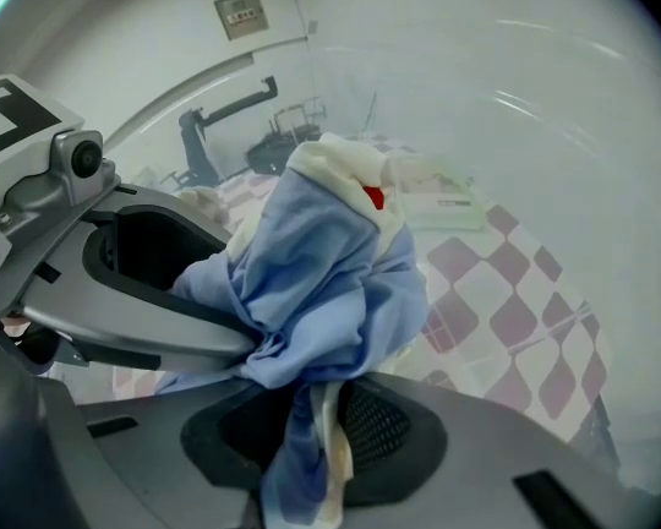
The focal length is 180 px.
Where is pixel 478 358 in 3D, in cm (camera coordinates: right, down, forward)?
(18.5, 11.2, 18.0)

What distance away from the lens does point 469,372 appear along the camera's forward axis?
0.174 m

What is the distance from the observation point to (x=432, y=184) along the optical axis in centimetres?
34.9

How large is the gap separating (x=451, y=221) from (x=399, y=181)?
14.1cm

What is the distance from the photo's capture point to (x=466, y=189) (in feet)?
1.088

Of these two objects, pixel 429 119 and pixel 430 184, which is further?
pixel 429 119

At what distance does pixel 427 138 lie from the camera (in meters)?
0.455

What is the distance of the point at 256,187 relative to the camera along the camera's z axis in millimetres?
525

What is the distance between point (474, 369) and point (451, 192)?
31.5 cm

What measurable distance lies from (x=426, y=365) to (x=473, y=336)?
0.075 meters

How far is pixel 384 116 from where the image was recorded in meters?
0.562

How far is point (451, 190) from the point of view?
331mm

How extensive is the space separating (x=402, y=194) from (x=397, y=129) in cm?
37.7

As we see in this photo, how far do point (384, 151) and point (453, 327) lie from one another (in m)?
0.520

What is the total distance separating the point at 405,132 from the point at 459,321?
0.585m

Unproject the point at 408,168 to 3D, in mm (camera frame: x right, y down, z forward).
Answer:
(184, -227, 400)

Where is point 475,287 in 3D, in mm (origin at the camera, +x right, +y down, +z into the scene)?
(212, 30, 233)

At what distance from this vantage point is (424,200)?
1.076ft

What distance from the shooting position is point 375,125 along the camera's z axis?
0.608m
